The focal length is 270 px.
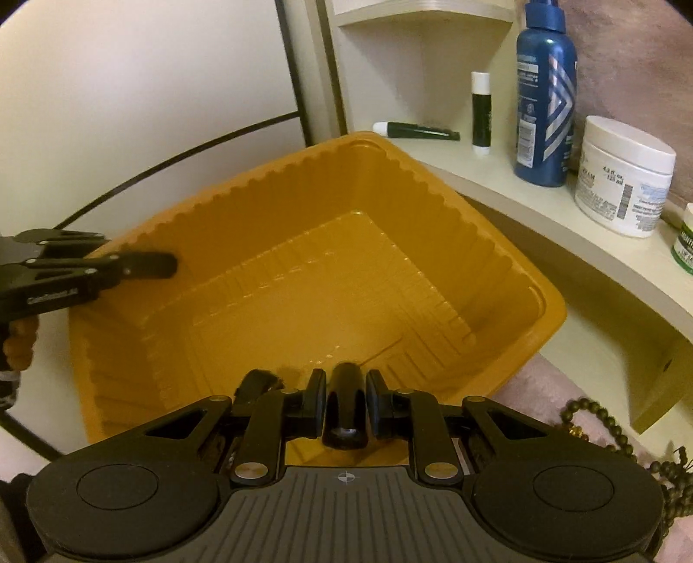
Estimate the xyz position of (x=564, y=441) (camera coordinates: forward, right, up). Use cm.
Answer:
(5.5, 6.0, -4.1)

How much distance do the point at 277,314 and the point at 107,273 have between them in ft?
0.449

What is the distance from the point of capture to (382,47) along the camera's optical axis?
0.745ft

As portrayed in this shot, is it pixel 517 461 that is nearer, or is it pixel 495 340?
pixel 517 461

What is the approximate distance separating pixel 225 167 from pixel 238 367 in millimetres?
352

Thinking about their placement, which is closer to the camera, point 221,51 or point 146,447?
point 146,447

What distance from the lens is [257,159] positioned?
426 mm

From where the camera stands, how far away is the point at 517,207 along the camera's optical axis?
0.147 m

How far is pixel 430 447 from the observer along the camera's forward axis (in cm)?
6.4

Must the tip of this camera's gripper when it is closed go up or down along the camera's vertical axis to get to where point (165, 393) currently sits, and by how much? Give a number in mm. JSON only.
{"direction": "down", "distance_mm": 43}

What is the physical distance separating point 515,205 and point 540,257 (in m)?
0.084

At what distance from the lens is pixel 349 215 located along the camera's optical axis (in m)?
0.266

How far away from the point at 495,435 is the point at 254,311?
193mm

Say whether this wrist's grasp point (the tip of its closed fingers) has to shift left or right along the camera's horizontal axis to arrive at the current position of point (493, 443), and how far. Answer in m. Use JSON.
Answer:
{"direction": "right", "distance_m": 0.038}

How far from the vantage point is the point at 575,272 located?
17.7 centimetres

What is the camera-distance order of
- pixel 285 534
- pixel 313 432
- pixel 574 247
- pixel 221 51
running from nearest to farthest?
1. pixel 285 534
2. pixel 313 432
3. pixel 574 247
4. pixel 221 51

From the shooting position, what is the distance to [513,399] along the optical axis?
135 millimetres

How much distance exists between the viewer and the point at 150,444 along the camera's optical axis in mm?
56

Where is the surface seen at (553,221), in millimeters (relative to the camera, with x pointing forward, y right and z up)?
(126, 115, 37)

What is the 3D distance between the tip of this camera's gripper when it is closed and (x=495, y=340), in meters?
0.099

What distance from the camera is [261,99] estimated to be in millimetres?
363

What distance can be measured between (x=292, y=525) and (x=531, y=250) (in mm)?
249

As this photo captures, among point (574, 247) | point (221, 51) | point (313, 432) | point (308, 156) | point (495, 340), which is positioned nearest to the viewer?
point (313, 432)

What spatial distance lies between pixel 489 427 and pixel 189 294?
247mm

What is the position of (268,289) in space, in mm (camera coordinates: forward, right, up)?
(231, -60, 0)

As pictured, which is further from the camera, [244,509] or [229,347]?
[229,347]

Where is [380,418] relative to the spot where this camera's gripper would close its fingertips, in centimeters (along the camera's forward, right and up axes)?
(-4.0, 1.1, -0.6)
